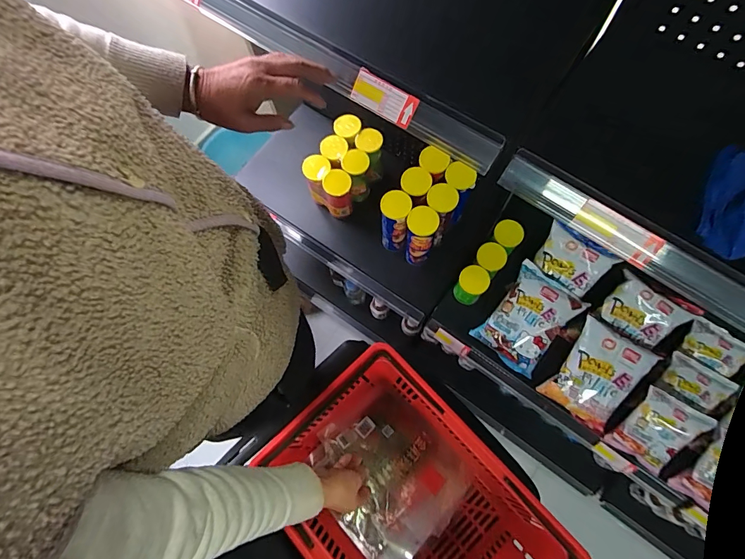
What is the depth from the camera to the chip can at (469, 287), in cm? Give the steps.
Edge pixels: (480, 266), (461, 304)
True size across the line of sight ≈ 10.3 cm
Apparent size = √((480 − 461)² + (304 − 266)²) = 42 px
Focal length ≈ 400 px
Distance from the camera = focal length × true size ÷ apparent size = 400 × 10.3 ÷ 42 = 98.1 cm
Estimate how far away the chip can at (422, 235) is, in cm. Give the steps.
Edge pixels: (427, 206), (410, 263)
True size across the line of sight ≈ 14.4 cm
Apparent size = √((427 − 410)² + (263 − 206)²) = 59 px
Distance from the camera = focal length × true size ÷ apparent size = 400 × 14.4 ÷ 59 = 97.6 cm
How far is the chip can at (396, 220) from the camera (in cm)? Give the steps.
Edge pixels: (399, 190), (386, 249)
True size across the line of sight ≈ 14.8 cm
Apparent size = √((399 − 386)² + (249 − 190)²) = 60 px
Distance from the camera = focal length × true size ÷ apparent size = 400 × 14.8 ÷ 60 = 98.7 cm
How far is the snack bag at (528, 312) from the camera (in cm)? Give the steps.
Edge pixels: (557, 283), (499, 358)
True size across the line of sight ≈ 22.7 cm
Apparent size = √((557 − 499)² + (358 − 283)²) = 95 px
Distance from the camera = focal length × true size ÷ apparent size = 400 × 22.7 ÷ 95 = 95.6 cm
